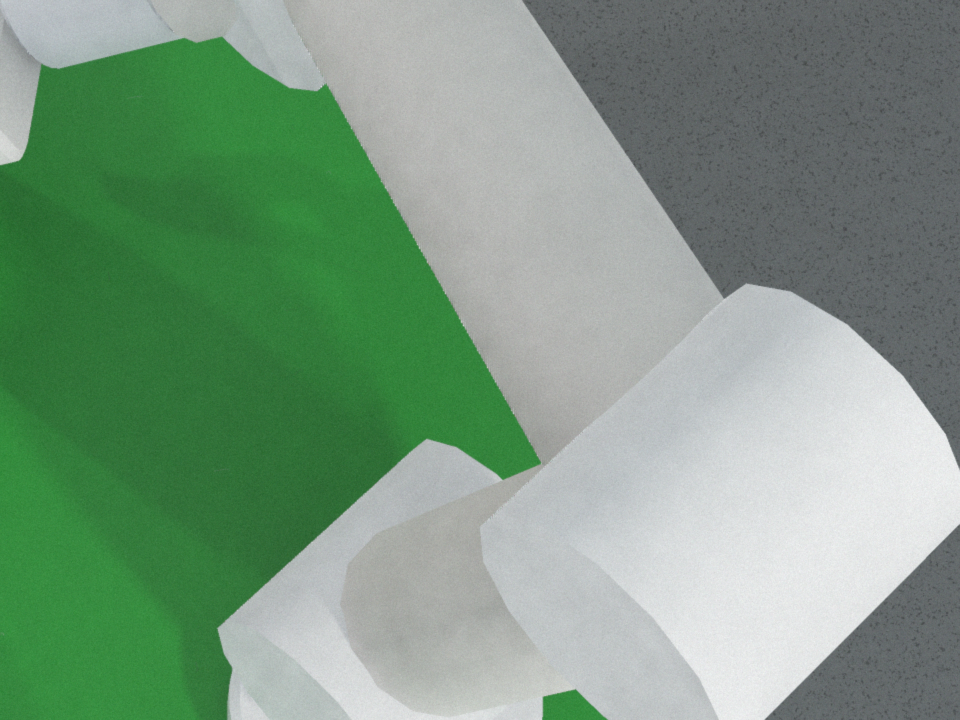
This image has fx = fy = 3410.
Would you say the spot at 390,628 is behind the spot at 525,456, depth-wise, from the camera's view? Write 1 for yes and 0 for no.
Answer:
0
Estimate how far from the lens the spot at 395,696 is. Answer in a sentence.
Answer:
Relative to the camera, the spot at 395,696 sits at a depth of 1.23 meters.
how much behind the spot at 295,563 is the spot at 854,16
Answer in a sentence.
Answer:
The depth gap between the spot at 295,563 and the farther spot at 854,16 is 1.20 meters.
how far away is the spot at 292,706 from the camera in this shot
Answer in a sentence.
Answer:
In camera coordinates, the spot at 292,706 has a depth of 1.27 meters.
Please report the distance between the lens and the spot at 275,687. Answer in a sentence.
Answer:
In this image, the depth of the spot at 275,687 is roughly 1.27 meters.
